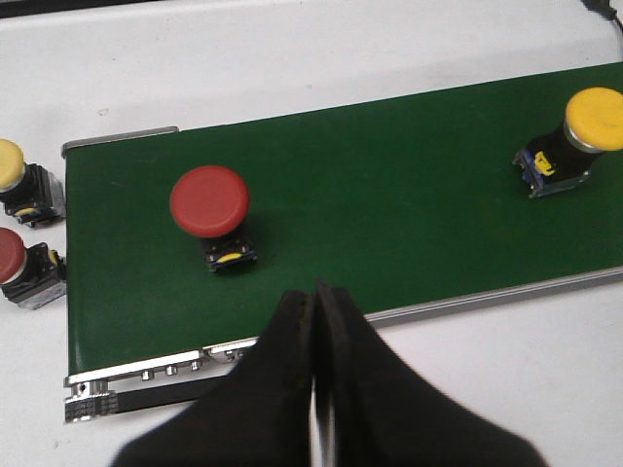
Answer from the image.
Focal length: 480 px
Operator: Tell me the distance from the viewpoint to point (x=292, y=322).
A: 99 millimeters
B: 145 millimeters
Robot: A
Operator: Estimate the distance between the camera and point (x=51, y=441).
A: 468 millimeters
B: 324 millimeters
Robot: B
Operator: Check: point (x=84, y=250) nearer than 200 millimeters to camera?
A: Yes
B: No
Robot: B
Operator: depth from camera for point (x=162, y=263)
A: 298 millimeters
B: 564 millimeters
Robot: A
Operator: Point (x=359, y=234) — depth?
A: 487 millimeters
B: 308 millimeters
C: 770 millimeters
Robot: B
Operator: What's the camera depth reading for point (x=517, y=135)?
A: 625 millimeters
B: 180 millimeters
C: 336 millimeters
Robot: C
